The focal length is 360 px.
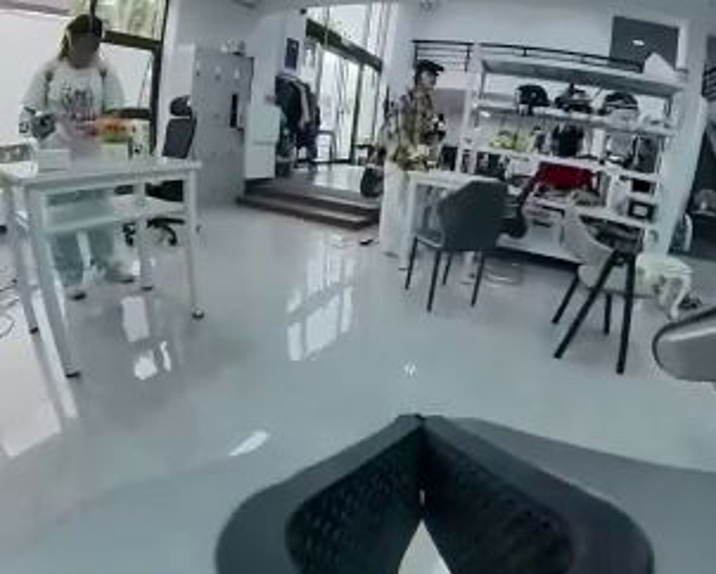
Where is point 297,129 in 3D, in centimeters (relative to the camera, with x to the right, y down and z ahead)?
(-94.4, -230.7, 503.1)

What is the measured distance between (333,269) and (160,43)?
11.497ft

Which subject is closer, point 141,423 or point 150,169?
point 141,423

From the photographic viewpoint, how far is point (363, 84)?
17.386 feet

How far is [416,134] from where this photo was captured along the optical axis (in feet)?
8.233

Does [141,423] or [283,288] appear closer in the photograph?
[141,423]

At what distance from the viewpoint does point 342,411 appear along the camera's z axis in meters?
1.340

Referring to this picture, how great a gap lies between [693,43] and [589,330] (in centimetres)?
295.2

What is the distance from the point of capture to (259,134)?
4363mm

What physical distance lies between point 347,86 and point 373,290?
4.420 meters

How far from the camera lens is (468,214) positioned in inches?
70.90

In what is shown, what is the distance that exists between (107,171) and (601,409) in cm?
221.2

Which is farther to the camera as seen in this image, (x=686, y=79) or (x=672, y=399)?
(x=686, y=79)

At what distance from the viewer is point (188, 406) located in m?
1.279

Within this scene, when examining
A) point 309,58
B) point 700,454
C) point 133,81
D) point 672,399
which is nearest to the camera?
point 700,454

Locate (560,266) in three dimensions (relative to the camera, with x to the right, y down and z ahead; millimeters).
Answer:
(1926, -162, 3088)

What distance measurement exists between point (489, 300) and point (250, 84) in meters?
3.828

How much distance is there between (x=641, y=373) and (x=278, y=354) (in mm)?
1826

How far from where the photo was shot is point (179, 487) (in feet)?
3.183

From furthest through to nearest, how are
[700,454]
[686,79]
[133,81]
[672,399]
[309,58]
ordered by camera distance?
[309,58]
[133,81]
[686,79]
[672,399]
[700,454]

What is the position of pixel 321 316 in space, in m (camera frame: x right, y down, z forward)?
(-0.203, 0.164, 2.000)

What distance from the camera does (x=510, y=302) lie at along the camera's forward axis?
7.600ft

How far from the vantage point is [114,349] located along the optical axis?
60.02 inches
